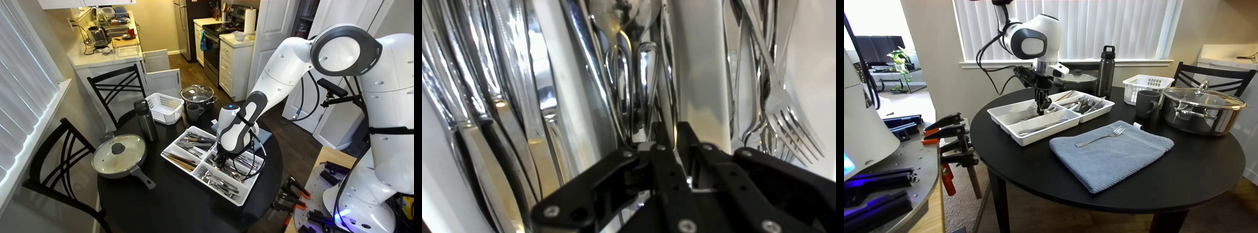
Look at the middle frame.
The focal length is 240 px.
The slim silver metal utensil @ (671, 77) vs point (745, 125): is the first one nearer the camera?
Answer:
Yes.
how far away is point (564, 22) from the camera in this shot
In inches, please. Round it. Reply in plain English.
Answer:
Point (564, 22) sits 6in from the camera.
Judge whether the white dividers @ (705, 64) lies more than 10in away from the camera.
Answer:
No.
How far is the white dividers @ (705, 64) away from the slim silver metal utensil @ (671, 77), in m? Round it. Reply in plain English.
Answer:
The segment joining the white dividers @ (705, 64) and the slim silver metal utensil @ (671, 77) has a length of 0.03m.
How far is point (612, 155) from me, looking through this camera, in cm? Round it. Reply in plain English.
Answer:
The depth of point (612, 155) is 12cm.
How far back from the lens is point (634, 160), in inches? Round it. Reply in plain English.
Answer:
In this image, the depth of point (634, 160) is roughly 5in.
